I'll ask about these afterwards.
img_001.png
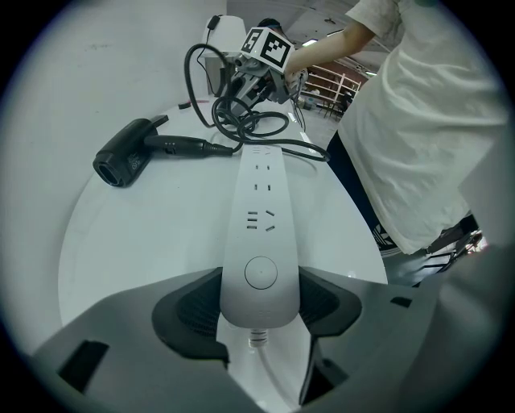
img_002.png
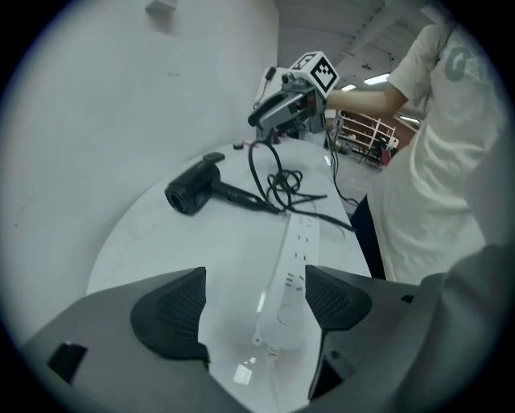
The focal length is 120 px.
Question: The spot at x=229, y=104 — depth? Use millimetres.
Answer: 534

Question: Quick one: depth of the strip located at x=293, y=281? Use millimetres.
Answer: 138

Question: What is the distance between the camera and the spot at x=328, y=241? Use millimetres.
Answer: 206

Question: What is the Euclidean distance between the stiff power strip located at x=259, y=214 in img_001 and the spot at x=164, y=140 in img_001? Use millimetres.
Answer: 192

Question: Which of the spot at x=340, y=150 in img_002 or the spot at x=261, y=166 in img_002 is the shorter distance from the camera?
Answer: spot at x=261, y=166 in img_002

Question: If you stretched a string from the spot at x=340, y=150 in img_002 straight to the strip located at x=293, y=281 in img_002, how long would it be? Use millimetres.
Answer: 3065

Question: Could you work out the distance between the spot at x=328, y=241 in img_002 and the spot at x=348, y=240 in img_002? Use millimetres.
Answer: 48

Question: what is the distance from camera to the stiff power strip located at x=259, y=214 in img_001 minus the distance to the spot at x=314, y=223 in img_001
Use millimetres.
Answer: -22

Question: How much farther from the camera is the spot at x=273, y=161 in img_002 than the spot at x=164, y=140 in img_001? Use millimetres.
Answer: 280

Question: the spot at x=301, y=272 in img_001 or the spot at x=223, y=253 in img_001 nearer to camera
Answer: spot at x=301, y=272 in img_001

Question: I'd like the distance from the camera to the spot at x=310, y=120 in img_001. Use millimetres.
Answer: 1927

